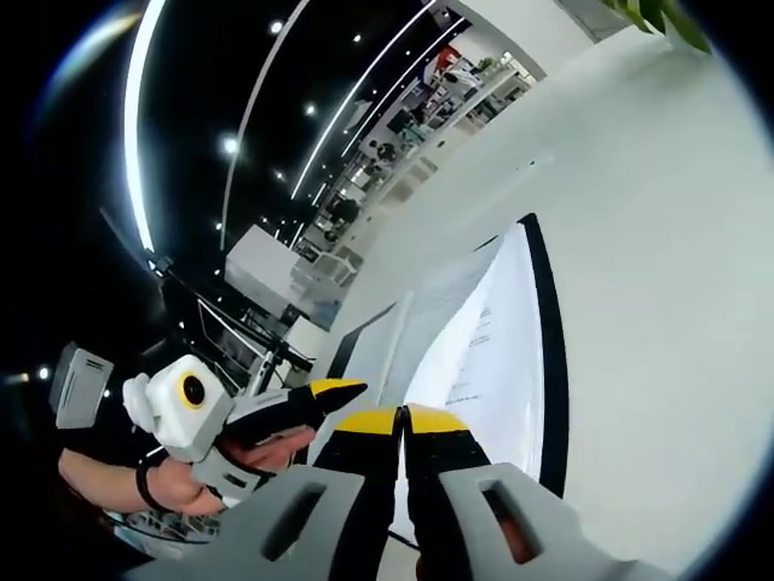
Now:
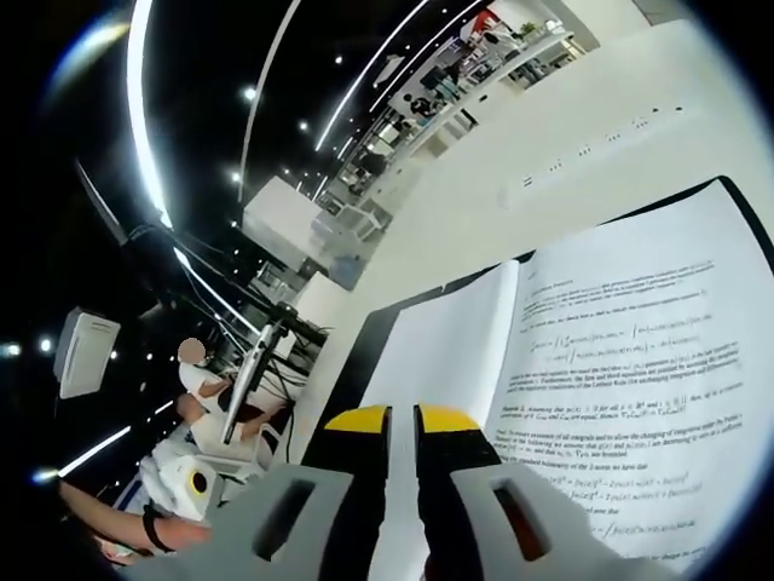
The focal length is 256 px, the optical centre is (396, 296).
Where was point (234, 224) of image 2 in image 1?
[217, 272]
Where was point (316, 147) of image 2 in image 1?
[291, 194]
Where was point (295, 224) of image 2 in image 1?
[275, 272]
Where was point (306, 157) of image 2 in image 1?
[283, 205]
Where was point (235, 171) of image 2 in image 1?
[217, 219]
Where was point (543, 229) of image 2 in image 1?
[435, 270]
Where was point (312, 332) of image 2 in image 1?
[302, 360]
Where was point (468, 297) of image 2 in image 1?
[394, 315]
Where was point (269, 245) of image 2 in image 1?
[250, 292]
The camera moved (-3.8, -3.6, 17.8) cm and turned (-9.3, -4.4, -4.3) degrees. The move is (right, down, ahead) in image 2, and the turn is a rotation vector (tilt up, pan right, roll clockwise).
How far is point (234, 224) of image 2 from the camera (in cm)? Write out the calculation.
Same point in image 1: (217, 272)
Lens distortion: too large to triangulate
Depth ≈ 402.7 cm
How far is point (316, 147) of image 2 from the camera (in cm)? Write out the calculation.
Same point in image 1: (291, 194)
Lens distortion: too large to triangulate
Depth ≈ 432.8 cm
